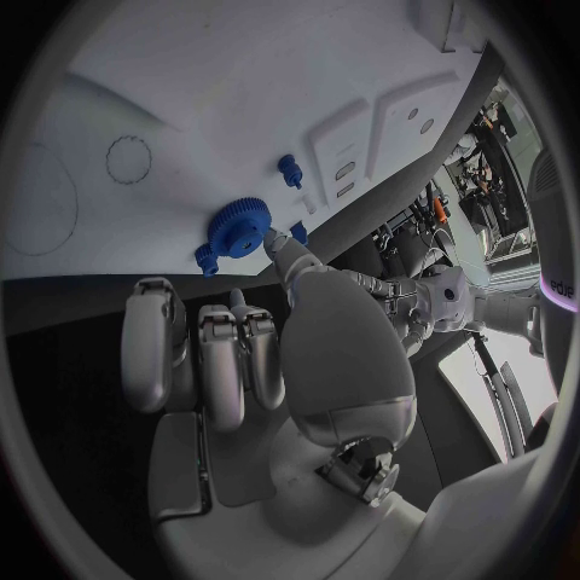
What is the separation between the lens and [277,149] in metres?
0.09

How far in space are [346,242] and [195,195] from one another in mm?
514

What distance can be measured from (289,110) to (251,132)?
0.02 meters

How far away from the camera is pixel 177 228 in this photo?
0.336ft

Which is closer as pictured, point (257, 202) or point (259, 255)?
point (257, 202)

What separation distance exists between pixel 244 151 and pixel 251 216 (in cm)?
4.8

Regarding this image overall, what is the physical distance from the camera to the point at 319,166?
11.8 centimetres

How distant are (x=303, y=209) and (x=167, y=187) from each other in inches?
5.91

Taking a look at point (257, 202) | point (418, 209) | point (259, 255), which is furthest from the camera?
point (418, 209)

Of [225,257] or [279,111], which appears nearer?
[279,111]

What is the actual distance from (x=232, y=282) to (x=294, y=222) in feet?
0.48

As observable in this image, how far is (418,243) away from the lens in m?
1.14

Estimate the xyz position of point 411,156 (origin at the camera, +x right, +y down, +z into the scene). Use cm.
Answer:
(19.1, -16.2, 17.1)

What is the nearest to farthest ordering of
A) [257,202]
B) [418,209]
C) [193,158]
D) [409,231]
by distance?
[193,158] → [257,202] → [418,209] → [409,231]

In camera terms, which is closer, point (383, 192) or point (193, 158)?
point (193, 158)

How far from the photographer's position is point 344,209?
0.26 m

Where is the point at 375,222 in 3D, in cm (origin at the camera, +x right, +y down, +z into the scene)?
(30.3, -18.1, 48.6)

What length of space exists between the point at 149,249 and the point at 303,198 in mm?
150

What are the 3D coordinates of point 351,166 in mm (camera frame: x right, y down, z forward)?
(64, -97, 134)

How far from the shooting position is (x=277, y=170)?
0.11 m

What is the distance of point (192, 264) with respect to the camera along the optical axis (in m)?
0.15

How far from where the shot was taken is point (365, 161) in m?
0.14

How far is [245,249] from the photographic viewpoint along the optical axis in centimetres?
14.5
